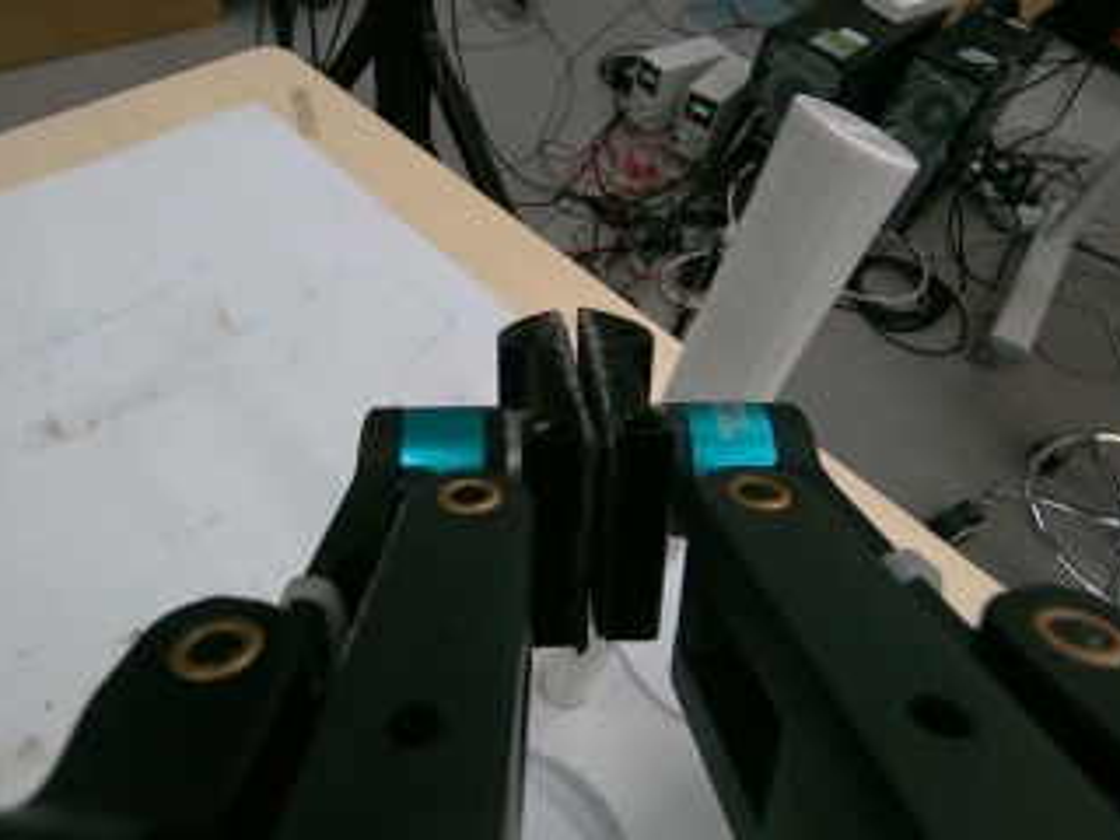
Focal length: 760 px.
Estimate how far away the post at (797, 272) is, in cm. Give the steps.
Actual size ~ 1.9 cm
Edge pixels: (731, 242), (839, 291)
Apparent size = sqrt((839 - 731)**2 + (291 - 242)**2) = 119 px
Depth = focal length * actual size / apparent size = 760 * 1.9 / 119 = 12.1 cm
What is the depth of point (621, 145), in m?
1.663
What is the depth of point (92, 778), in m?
0.047
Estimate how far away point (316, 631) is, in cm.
6.3
